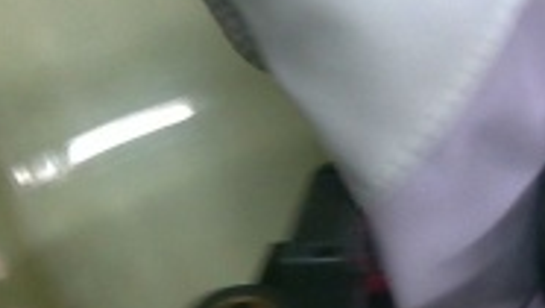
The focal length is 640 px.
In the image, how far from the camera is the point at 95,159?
0.169 meters

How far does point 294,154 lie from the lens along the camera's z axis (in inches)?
6.60

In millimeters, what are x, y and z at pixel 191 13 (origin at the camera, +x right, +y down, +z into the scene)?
(-20, -37, 178)

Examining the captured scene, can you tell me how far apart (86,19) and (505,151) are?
0.425 ft

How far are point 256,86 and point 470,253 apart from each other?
99mm

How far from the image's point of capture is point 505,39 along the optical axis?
0.235 feet

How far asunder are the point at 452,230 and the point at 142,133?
0.346 feet

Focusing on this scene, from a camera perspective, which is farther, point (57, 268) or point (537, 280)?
point (57, 268)

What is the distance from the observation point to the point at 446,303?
0.086 m

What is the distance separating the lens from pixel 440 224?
0.082m

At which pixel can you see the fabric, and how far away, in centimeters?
(473, 200), 8.1 centimeters

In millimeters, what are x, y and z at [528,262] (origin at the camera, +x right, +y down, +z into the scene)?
(37, 16, 86)

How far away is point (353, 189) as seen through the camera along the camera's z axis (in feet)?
0.282

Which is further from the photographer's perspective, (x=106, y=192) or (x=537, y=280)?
(x=106, y=192)

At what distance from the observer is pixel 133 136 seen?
0.558ft

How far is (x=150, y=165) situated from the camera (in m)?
0.168
